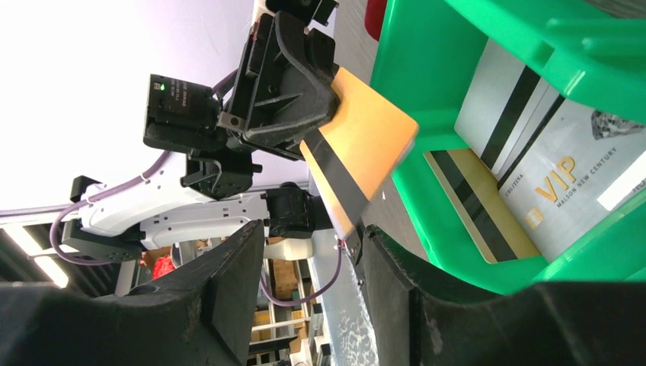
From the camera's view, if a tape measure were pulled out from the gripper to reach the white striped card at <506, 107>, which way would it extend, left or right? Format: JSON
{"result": "right"}
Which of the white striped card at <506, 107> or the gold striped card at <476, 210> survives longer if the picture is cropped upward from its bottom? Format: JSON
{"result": "the white striped card"}
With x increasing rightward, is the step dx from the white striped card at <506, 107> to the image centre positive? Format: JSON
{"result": "no"}
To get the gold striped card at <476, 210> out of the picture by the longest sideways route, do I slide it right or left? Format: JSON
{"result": "left"}
